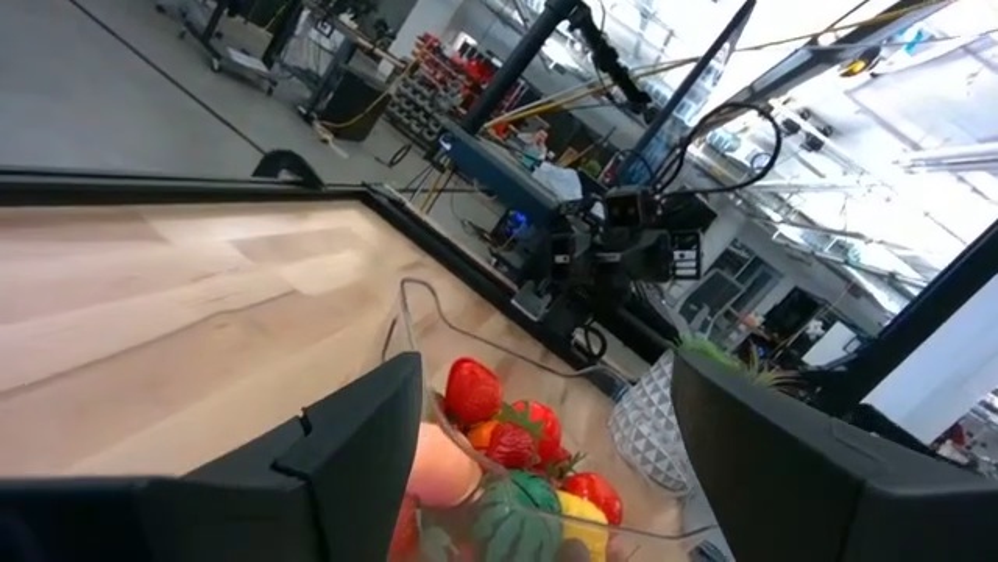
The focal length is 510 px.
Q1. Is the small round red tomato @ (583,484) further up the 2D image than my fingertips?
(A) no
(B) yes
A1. (A) no

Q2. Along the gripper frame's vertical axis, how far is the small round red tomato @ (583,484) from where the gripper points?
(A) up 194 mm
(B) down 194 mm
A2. (B) down 194 mm

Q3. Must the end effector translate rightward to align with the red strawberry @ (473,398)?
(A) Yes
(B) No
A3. (B) No

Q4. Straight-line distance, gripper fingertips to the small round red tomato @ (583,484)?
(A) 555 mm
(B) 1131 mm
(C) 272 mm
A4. (C) 272 mm

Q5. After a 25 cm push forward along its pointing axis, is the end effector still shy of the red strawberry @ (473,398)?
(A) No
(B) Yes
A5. (A) No

